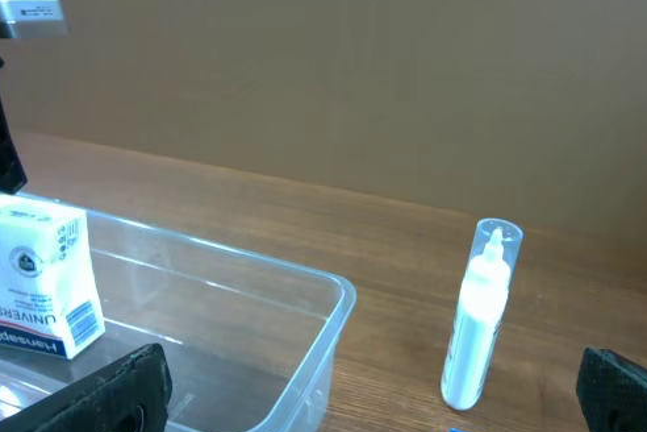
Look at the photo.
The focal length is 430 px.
sideways move needed to align with the container at <245, 312>? Give it in meters. Round it. Format: JSON Count right as positive. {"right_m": -0.10}
How far should I advance the hand so its fingertips are level with the bottle at <496, 246>? Give it in meters. Round it. Format: JSON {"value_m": 0.16}
Determine the left-right offset of the bottle at <496, 246> from the fingertips. Give it in meters. Round it. Format: JSON Count right as positive. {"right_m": 0.07}
Distance the end effector must still advance to draw level with the container at <245, 312>? Give it in meters. Round it. Format: JSON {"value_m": 0.17}
